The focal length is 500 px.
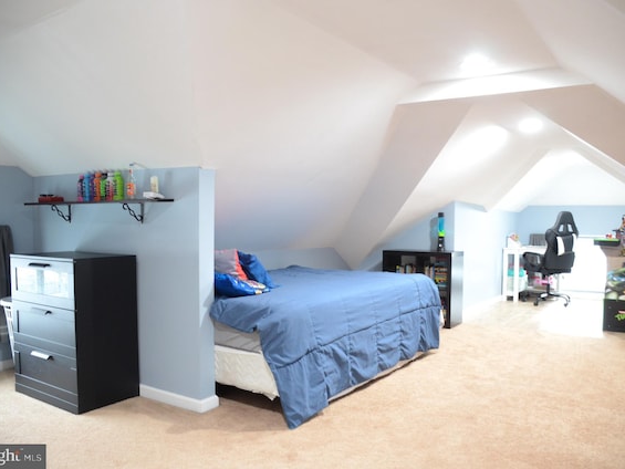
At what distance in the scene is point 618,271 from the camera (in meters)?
5.74

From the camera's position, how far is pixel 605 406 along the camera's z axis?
3363 mm

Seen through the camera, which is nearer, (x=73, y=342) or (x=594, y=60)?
(x=594, y=60)

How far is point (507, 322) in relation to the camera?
606 centimetres

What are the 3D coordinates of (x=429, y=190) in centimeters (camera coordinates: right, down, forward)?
(124, -46, 528)

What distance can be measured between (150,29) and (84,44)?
1.70ft

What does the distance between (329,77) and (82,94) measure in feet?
5.09

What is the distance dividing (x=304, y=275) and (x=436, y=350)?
4.91 feet

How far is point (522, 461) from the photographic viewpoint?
2.59 meters

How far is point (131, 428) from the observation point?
9.90 ft

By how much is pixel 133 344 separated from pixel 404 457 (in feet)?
6.62

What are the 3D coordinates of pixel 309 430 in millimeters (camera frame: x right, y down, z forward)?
(-19, 1168, 2984)

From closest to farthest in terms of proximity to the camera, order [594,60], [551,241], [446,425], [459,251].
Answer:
[594,60] → [446,425] → [459,251] → [551,241]

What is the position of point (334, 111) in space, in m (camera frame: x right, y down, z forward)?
(0.16, -0.89, 3.61)

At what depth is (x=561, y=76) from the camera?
11.4 feet

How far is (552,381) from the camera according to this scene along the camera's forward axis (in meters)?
3.89

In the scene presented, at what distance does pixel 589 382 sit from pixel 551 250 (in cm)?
351

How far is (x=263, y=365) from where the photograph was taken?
3164 mm

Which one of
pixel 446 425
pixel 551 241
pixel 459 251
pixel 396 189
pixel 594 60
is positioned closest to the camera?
pixel 594 60

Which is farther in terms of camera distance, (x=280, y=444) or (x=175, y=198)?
(x=175, y=198)

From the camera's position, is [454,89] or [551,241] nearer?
[454,89]

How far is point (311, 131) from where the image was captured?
3.68 m

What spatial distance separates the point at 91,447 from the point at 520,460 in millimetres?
2305
